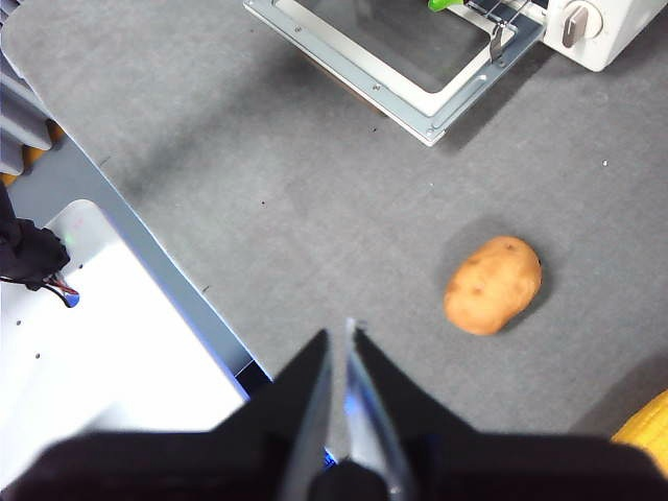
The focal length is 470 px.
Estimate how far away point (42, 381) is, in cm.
49.8
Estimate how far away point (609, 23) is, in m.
0.40
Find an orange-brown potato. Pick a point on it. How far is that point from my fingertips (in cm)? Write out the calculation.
Where the fingertips would meet: pixel (341, 339), depth ≈ 13.4 cm
Orange-brown potato: pixel (495, 284), depth ≈ 37.9 cm
Ahead = object depth - fingertip depth = 37.9 - 13.4 = 24.5 cm
Right of the fingertips ≈ 12.3 cm
Down from the fingertips ≈ 0.3 cm
Distance = sqrt(ahead^2 + right^2 + down^2) = sqrt(24.5^2 + 12.3^2 + 0.3^2) = 27.4 cm
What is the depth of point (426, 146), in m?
0.49
